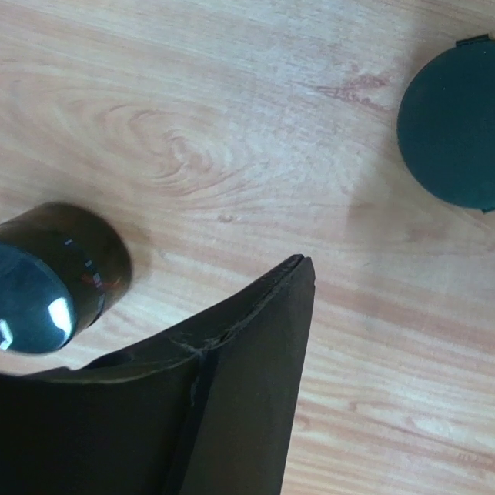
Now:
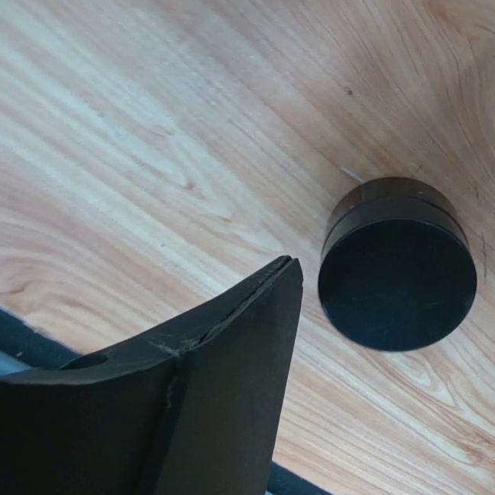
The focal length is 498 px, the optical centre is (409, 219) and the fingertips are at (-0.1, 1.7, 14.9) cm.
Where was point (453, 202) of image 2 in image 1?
[87, 207]
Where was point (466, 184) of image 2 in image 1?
[85, 187]
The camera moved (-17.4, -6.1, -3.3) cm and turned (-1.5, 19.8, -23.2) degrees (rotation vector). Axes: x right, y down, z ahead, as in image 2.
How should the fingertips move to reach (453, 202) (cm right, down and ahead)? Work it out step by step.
In image 1: (87, 207)
Lens distortion: small
Without the rotation = (87, 207) rotated by (1.5, -19.8, 23.2) degrees = (-189, -29)
Shift in x = -189 - 453 = -642 px
Pixels from centre = -189 - 409 = -598 px
Depth = (focal length · move right - pixels from centre · move ahead) / shift = (498 · (-17.4) - (-598) · (-3.3)) / (-642) = (-8665.2 - 1973.4) / (-642) = -10638.6 / (-642) = 16.6 cm
Right of the camera = (x - centre x) · depth / focal length = (453 - 409) · 16.6 / 498 = 1.5 cm
Down from the camera = (y - centre y) · depth / focal length = (202 - 219) · 16.6 / 498 = -0.6 cm
Offset = (right, down, depth) - fingertips = (1.5, -0.6, 16.6) - (-0.1, 1.7, 14.9) = (1.6, -2.3, 1.7) cm
Between the fingers? no
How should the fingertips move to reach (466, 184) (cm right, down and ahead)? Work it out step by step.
In image 1: (85, 187)
Lens distortion: small
Without the rotation = (85, 187) rotated by (1.5, -19.8, 23.2) degrees = (-180, -56)
Shift in x = -180 - 466 = -646 px
Pixels from centre = -180 - 409 = -589 px
Depth = (focal length · move right - pixels from centre · move ahead) / shift = (498 · (-17.4) - (-589) · (-3.3)) / (-646) = (-8665.2 - 1943.7) / (-646) = -10608.9 / (-646) = 16.4 cm
Right of the camera = (x - centre x) · depth / focal length = (466 - 409) · 16.4 / 498 = 1.9 cm
Down from the camera = (y - centre y) · depth / focal length = (184 - 219) · 16.4 / 498 = -1.2 cm
Offset = (right, down, depth) - fingertips = (1.9, -1.2, 16.4) - (-0.1, 1.7, 14.9) = (2.0, -2.9, 1.5) cm
Between the fingers? no
